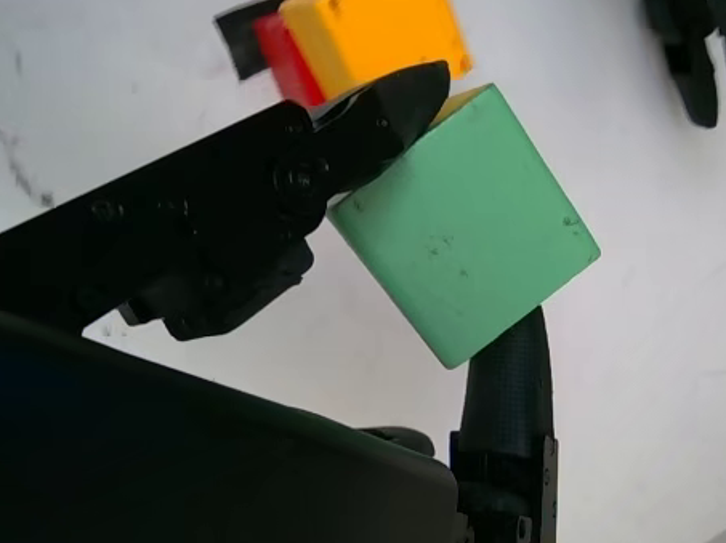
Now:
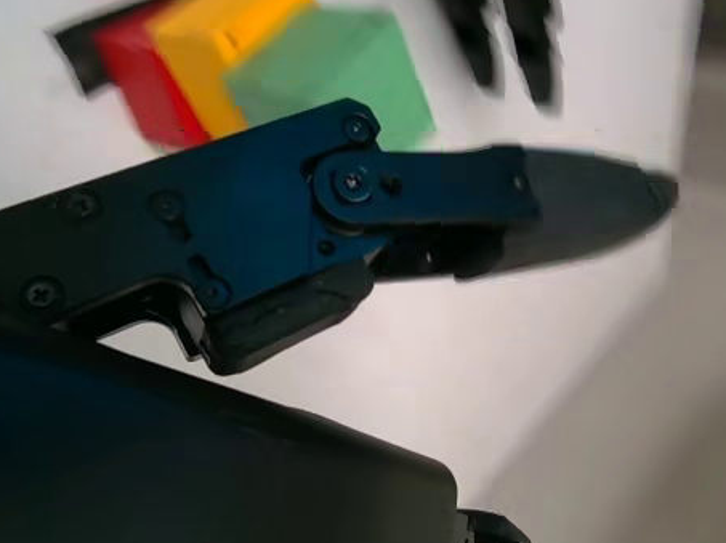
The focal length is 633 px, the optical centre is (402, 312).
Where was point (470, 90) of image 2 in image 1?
[679, 128]
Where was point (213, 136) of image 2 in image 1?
hidden
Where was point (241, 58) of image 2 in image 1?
[345, 31]
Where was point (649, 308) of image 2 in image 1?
out of view
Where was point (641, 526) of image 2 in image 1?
out of view
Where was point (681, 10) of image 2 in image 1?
out of view
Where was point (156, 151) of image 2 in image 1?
hidden
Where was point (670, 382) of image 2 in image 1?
out of view
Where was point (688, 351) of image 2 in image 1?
out of view
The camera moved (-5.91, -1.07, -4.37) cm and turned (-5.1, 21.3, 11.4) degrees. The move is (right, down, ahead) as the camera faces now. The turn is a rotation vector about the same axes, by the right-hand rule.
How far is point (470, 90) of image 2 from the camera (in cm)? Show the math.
Match in image 1: (679, 128)
Lens distortion: small
With the camera's turn undone = (679, 128) rotated by (5.1, -21.3, -11.4) degrees = (389, 55)
Parallax in x = 389 − 470 = -81 px
Pixels from centre = 389 − 402 = -13 px
Depth = (focal length × move right − pixels from centre × move ahead) ÷ parallax = (633 × (-5.91) − (-13) × (-4.37)) ÷ (-81) = (-3741.03 − 56.81) ÷ (-81) = -3797.84 ÷ (-81) = 46.9 cm
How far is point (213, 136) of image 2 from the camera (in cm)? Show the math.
Match in image 1: hidden, so can't triangulate
Estimated depth ≈ 27.4 cm
